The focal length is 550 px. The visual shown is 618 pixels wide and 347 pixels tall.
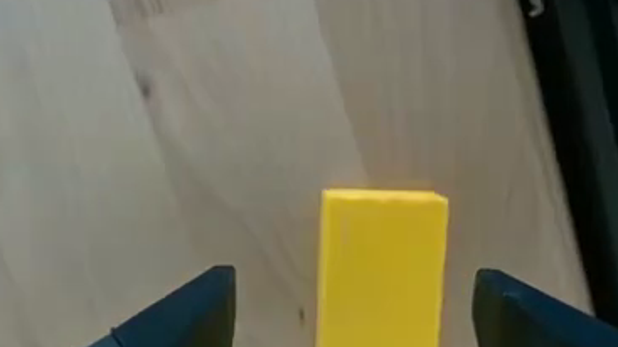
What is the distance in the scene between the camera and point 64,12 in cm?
13.8

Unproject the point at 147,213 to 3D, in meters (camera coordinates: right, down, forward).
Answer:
(-0.043, 0.011, 0.144)

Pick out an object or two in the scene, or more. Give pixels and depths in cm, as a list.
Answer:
- wooden table (14, 95): 13.9 cm

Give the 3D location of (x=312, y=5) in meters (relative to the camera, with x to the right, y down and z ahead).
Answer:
(0.001, -0.043, 0.143)

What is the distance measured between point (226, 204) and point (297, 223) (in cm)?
2.0

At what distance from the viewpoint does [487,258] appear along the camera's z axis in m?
0.152

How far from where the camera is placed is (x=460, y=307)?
0.499ft

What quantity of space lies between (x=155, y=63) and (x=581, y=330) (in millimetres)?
113

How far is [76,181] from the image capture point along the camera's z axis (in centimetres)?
14.1

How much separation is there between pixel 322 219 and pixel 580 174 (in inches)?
2.87

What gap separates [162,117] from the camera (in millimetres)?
142

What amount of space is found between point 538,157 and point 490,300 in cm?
6.8

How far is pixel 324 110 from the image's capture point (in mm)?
145

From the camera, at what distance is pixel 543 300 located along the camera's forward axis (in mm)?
88

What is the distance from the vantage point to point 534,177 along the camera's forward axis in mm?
151
